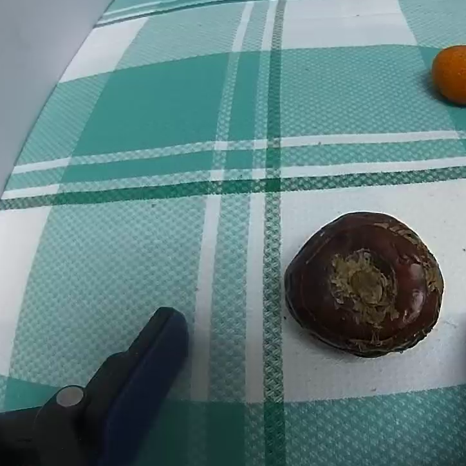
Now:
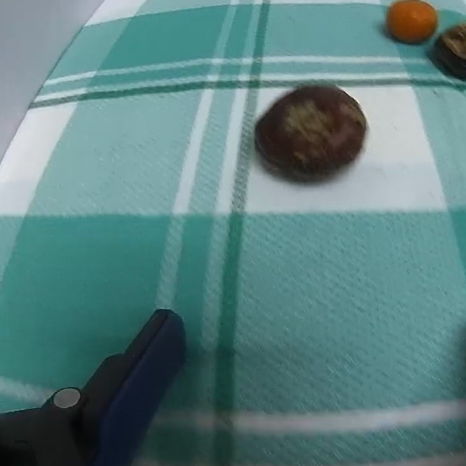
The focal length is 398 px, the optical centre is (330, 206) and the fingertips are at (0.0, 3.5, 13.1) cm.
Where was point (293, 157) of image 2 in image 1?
[346, 342]
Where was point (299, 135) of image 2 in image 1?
[352, 310]
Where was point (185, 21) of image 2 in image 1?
[177, 78]
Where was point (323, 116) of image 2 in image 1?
[385, 280]
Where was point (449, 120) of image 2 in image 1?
out of view
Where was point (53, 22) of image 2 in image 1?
[23, 82]
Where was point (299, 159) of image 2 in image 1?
[355, 346]
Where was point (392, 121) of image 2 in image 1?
[459, 239]
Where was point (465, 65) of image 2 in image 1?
out of view
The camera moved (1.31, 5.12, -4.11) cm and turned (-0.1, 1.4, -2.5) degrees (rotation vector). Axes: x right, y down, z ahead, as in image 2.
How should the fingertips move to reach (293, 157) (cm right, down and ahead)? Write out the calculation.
Same point in image 1: (346, 342)
Lens distortion: small
Without the rotation = (346, 342) rotated by (0.1, -1.4, 2.5) degrees = (330, 342)
Parallax in y = 342 - 157 = 185 px
Pixels from centre = 342 - 206 = 136 px
Depth = (focal length · move down - pixels from centre · move ahead) / parallax = (398 · 5.12 - 136 · (-4.11)) / 185 = (2037.76 - (-558.96)) / 185 = 2596.72 / 185 = 14.0 cm
Right of the camera = (x - centre x) · depth / focal length = (293 - 330) · 14.0 / 398 = -1.3 cm
Down from the camera = (y - centre y) · depth / focal length = (157 - 206) · 14.0 / 398 = -1.7 cm
Offset = (right, down, depth) - fingertips = (-1.3, -1.7, 14.0) - (0.0, 3.5, 13.1) = (-1.3, -5.2, 0.9) cm
Is that point where the fingertips would close? no
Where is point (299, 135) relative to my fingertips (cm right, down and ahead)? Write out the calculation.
Same point in image 1: (352, 310)
Lens distortion: small
Without the rotation = (352, 310) rotated by (0.1, -1.4, 2.5) degrees = (338, 310)
Parallax in y = 310 - 135 = 175 px
Pixels from centre = 310 - 206 = 104 px
Depth = (focal length · move down - pixels from centre · move ahead) / parallax = (398 · 5.12 - 104 · (-4.11)) / 175 = (2037.76 - (-427.44)) / 175 = 2465.2 / 175 = 14.1 cm
Right of the camera = (x - centre x) · depth / focal length = (299 - 330) · 14.1 / 398 = -1.1 cm
Down from the camera = (y - centre y) · depth / focal length = (135 - 206) · 14.1 / 398 = -2.5 cm
Offset = (right, down, depth) - fingertips = (-1.1, -2.5, 14.1) - (0.0, 3.5, 13.1) = (-1.1, -6.0, 1.0) cm
Is that point where the fingertips would close? no
